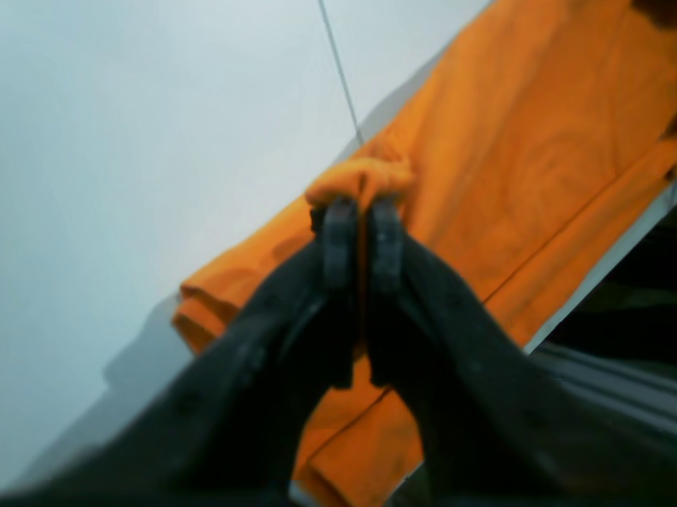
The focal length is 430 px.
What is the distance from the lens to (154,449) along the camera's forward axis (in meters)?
0.057

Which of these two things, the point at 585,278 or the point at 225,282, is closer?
the point at 225,282

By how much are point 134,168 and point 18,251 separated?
46 mm

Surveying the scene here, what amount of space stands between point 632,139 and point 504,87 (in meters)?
0.193

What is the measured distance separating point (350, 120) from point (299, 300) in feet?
0.461

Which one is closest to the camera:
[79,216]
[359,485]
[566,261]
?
[79,216]

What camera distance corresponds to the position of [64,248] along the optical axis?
0.156 m

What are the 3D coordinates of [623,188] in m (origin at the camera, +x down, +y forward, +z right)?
(-0.054, 0.348, 0.239)

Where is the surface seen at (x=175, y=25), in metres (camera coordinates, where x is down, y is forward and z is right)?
(-0.083, 0.162, -0.059)

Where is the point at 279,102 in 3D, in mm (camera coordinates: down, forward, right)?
(-64, 186, -24)

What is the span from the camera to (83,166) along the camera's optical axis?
0.508ft

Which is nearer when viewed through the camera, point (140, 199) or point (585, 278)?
point (140, 199)

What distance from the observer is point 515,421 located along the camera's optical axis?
0.055 meters

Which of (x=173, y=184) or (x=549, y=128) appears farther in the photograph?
(x=549, y=128)

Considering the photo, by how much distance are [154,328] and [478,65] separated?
8.00 inches

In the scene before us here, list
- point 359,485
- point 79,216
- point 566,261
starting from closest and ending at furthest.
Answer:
point 79,216 → point 359,485 → point 566,261

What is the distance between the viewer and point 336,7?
0.632ft

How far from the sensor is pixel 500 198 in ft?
0.913

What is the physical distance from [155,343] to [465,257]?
18.0cm

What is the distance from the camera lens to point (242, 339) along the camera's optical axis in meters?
0.074

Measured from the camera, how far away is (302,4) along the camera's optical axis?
0.185 metres

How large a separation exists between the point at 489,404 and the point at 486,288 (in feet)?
0.764

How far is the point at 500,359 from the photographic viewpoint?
0.065 meters
